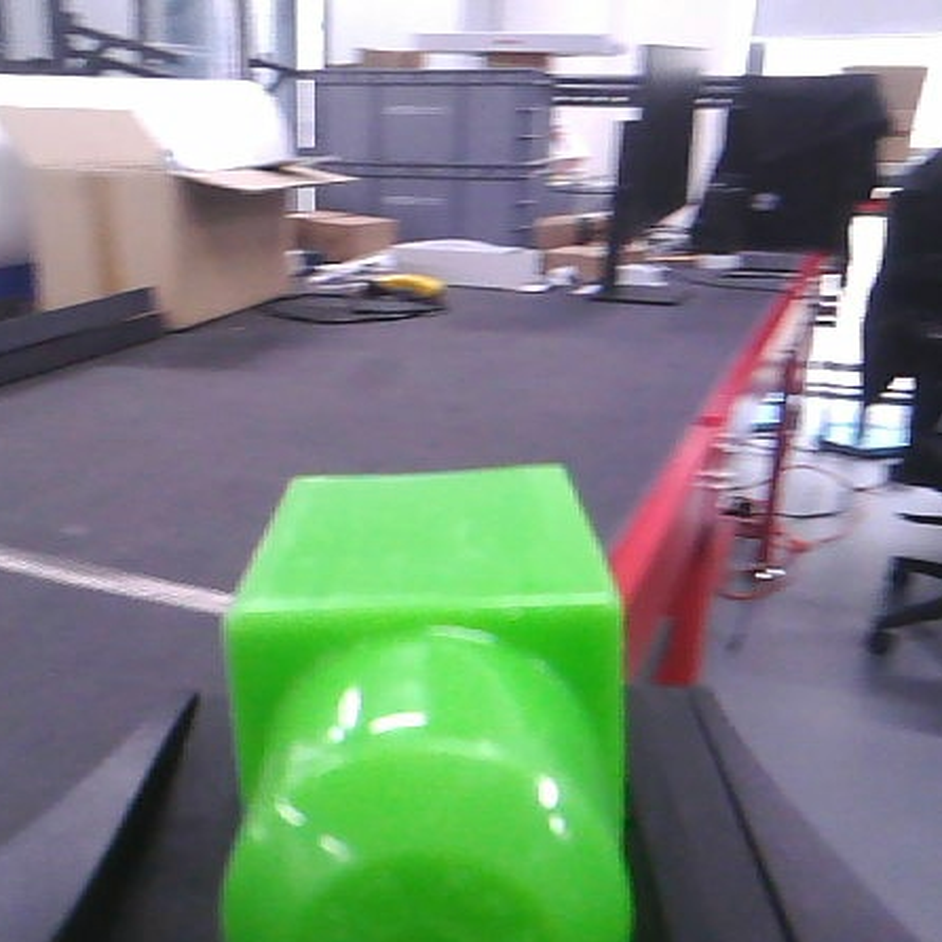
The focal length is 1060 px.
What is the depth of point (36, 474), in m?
1.07
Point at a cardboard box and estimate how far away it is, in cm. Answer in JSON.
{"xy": [163, 235], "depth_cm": 162.2}
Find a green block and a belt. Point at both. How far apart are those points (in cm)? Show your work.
Green block: pixel (429, 676), depth ≈ 9.0 cm
Belt: pixel (28, 467), depth ≈ 108.9 cm
Difference in the image plane ≈ 40.5 cm
Depth difference = 108.9 - 9.0 = 99.9 cm
Total distance = √(difference in the image plane² + depth difference²) = √(40.5² + 99.9²) = 107.8 cm
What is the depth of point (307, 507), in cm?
12.1
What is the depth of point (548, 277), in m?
2.20
